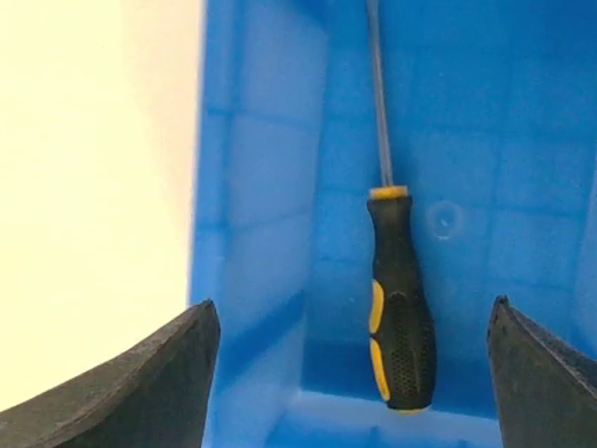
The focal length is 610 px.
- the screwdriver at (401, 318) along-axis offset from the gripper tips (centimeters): 6
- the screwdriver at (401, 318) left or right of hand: right
